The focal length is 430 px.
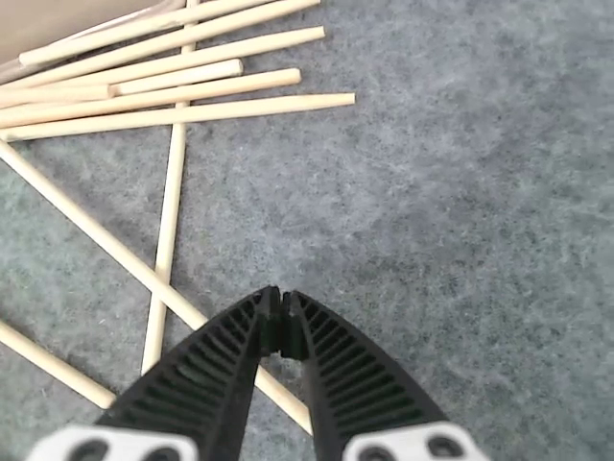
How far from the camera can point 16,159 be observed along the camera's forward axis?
6.76 inches

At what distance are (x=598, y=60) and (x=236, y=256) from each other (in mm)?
149

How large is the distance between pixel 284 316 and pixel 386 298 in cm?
4.0

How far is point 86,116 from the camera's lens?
0.587ft

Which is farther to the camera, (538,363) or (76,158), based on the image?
(76,158)

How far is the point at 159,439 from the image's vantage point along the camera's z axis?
73mm

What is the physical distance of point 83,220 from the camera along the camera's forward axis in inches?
6.49

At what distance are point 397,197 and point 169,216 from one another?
0.09 m

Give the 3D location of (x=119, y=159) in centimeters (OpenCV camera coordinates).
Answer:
(-8.0, -2.9, 17.7)

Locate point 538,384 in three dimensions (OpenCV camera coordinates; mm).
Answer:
(69, 48, 135)

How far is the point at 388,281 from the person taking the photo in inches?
5.87

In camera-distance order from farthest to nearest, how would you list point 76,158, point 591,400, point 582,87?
point 76,158 → point 582,87 → point 591,400

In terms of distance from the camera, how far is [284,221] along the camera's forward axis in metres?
0.16

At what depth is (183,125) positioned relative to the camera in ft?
0.57

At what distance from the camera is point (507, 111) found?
156mm

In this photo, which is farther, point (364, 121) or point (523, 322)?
point (364, 121)

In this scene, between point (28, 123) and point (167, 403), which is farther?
point (28, 123)

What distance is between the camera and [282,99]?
0.549 feet

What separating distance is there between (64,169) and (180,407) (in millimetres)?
137

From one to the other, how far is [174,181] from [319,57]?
7.6cm

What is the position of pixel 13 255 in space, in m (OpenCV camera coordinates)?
(-0.121, 0.010, 0.173)

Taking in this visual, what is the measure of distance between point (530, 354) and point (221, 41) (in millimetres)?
166

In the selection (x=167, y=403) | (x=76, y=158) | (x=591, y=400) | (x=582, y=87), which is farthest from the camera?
(x=76, y=158)
